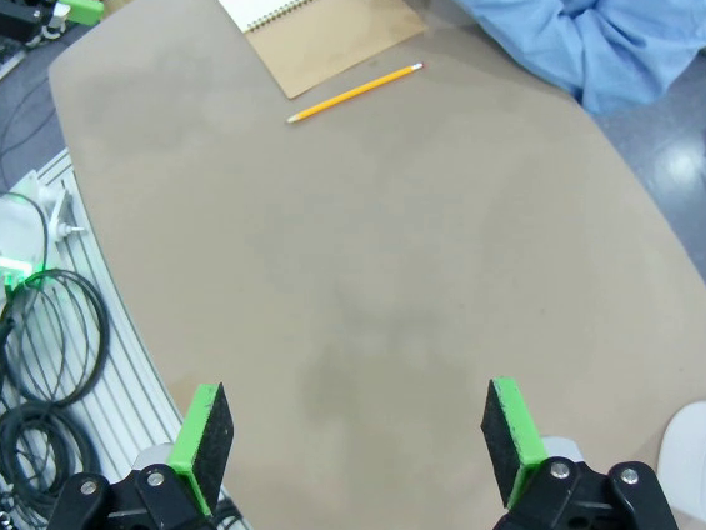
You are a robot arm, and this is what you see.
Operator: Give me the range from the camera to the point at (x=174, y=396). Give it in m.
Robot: 0.464 m
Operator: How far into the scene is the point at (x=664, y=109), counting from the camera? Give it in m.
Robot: 1.447 m
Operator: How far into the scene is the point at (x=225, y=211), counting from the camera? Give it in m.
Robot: 0.504 m
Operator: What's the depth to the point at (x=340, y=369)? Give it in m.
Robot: 0.457 m
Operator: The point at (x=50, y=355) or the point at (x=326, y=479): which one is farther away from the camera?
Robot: the point at (x=50, y=355)
